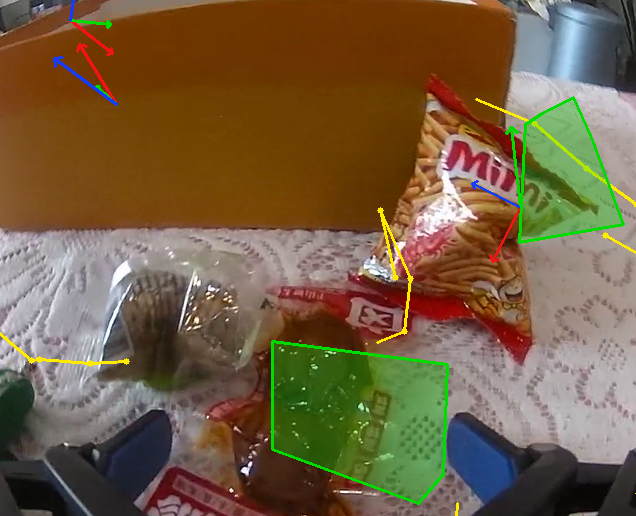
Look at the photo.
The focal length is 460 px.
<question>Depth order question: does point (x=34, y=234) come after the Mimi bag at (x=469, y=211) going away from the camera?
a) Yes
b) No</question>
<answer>a</answer>
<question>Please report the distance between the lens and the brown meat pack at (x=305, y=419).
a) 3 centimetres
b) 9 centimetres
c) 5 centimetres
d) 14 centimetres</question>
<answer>d</answer>
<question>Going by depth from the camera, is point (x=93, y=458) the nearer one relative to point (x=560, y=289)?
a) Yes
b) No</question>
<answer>a</answer>
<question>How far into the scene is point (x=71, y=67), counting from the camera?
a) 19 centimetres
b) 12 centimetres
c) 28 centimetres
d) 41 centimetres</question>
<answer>a</answer>
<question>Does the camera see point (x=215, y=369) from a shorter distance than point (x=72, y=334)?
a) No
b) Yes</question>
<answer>b</answer>
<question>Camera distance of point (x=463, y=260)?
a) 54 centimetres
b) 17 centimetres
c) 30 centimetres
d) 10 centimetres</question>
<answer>b</answer>
